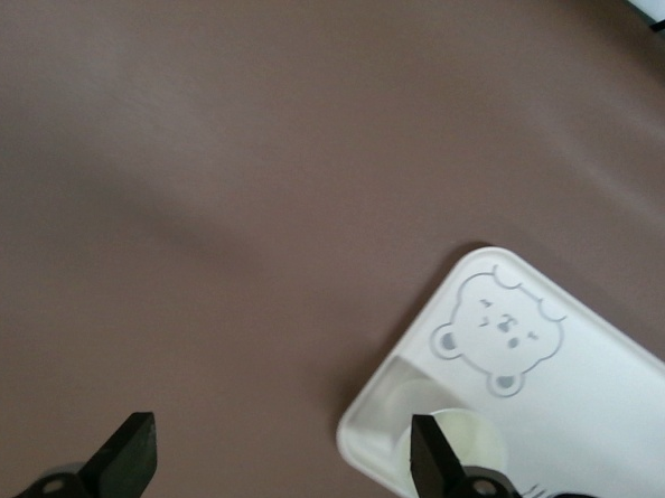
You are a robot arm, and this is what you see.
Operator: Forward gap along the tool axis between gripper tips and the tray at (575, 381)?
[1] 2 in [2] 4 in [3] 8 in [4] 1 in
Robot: 3
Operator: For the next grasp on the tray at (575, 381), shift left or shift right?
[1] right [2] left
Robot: 1
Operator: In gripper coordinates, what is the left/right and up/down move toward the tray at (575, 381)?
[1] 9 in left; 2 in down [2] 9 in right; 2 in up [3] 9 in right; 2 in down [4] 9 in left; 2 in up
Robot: 3
